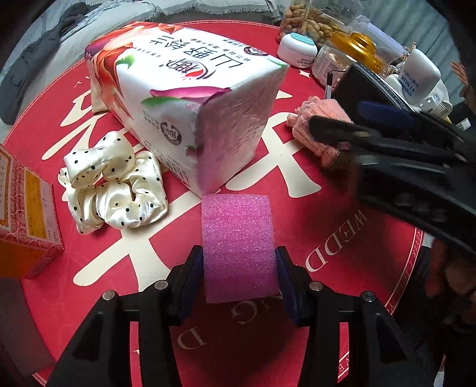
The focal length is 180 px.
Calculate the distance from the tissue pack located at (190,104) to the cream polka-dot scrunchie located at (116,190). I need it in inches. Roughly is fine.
Roughly 4 inches in a straight line.
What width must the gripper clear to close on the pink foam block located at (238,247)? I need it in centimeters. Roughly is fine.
5 centimeters
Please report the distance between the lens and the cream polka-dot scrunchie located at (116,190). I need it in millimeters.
The depth is 112 millimeters.
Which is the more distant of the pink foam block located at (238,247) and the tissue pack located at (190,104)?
The pink foam block, I'd say.
